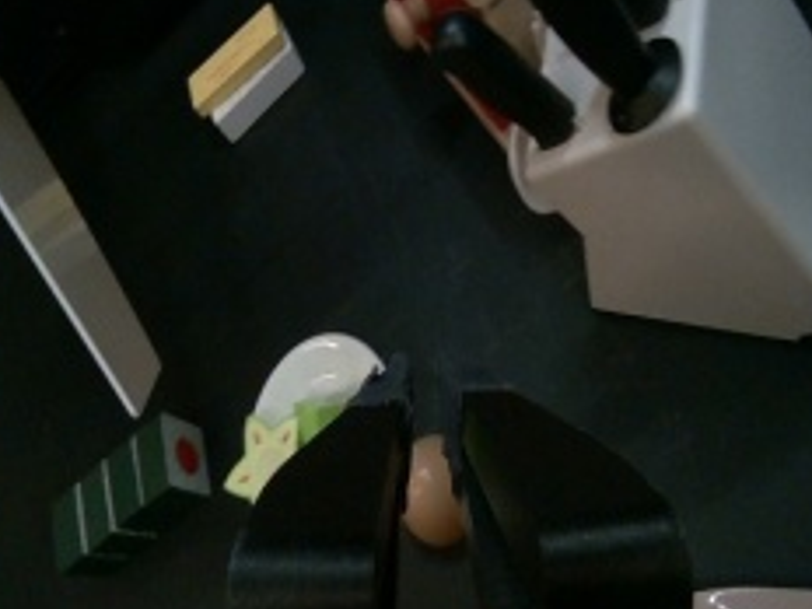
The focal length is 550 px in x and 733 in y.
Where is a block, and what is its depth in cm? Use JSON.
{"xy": [257, 40], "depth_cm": 39.3}
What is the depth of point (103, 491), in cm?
33.3
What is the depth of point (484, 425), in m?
0.102
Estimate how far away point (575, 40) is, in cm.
15.0
